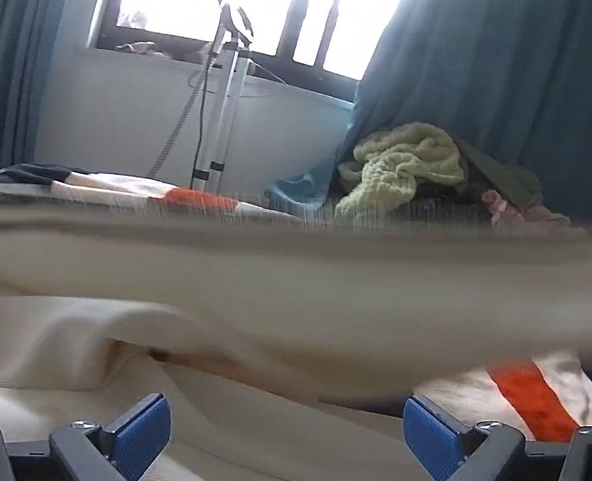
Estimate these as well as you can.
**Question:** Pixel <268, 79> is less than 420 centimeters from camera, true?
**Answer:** yes

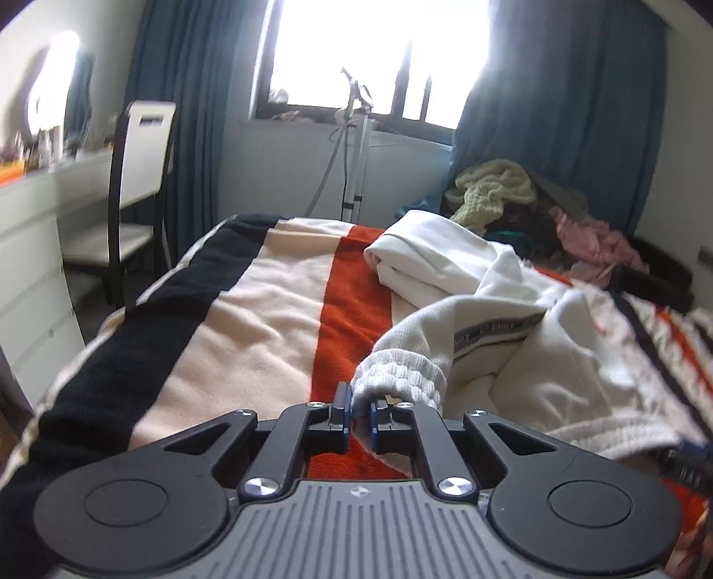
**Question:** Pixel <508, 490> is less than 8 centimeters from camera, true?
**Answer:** yes

